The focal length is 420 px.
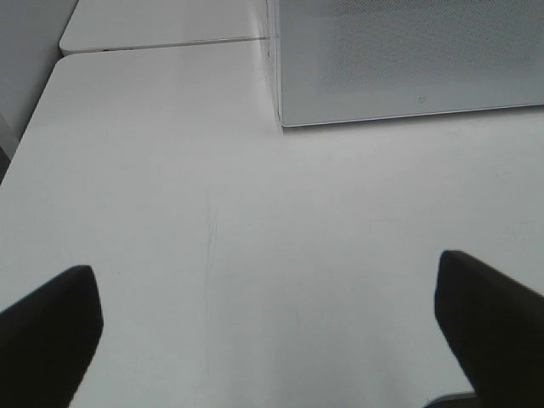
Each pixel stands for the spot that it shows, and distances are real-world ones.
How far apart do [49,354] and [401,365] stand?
326 mm

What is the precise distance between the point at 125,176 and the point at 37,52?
0.278 meters

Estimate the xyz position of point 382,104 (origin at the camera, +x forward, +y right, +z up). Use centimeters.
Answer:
(51.4, 13.7, 9.9)

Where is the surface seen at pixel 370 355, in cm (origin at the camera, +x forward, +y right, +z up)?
(36.2, 8.5, -14.6)

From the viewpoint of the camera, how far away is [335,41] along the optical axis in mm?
441

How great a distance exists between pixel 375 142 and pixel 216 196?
0.209m

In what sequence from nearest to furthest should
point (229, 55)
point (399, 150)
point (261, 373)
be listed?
1. point (261, 373)
2. point (399, 150)
3. point (229, 55)

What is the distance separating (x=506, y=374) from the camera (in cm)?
9.2

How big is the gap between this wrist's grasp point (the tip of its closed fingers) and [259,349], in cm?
27.3

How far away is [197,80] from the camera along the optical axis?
0.625 m

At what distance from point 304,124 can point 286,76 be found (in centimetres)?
7.9

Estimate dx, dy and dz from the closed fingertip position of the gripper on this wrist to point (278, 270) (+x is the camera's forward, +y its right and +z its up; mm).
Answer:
(297, 8, -53)

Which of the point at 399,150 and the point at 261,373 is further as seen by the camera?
the point at 399,150

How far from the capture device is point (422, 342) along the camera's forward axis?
1.207 ft

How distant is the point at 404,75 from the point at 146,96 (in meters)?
0.353

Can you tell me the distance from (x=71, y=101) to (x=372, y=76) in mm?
420

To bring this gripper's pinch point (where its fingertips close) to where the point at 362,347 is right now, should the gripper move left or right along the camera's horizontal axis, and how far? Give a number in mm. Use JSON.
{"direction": "right", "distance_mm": 80}

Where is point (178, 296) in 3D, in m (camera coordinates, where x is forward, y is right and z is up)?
(0.406, -0.088, -0.107)

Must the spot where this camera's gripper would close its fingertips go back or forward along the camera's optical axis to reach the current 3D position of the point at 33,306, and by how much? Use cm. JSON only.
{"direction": "back", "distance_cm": 2.8}

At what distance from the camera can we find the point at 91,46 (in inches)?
27.22

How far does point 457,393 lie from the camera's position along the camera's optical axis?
34.3cm

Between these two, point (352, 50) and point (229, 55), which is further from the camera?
point (229, 55)

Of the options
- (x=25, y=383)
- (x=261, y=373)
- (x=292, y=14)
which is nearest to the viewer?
(x=25, y=383)

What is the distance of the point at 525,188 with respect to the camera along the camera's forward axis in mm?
468

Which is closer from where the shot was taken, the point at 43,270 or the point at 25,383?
the point at 25,383

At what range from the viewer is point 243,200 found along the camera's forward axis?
47.7 centimetres

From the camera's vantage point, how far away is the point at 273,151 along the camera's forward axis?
1.721ft
